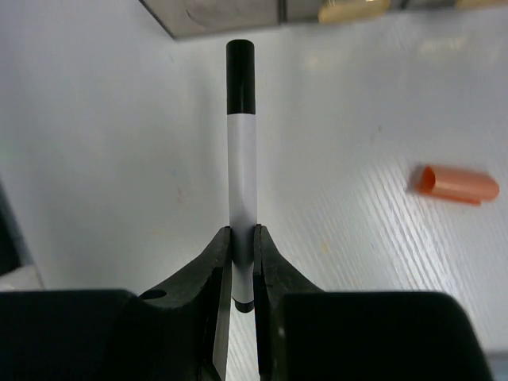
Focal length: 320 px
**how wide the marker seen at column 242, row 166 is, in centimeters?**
Around 1.2 cm.

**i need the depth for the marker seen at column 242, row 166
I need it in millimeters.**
Around 138 mm.

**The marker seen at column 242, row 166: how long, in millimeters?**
Around 119 mm.

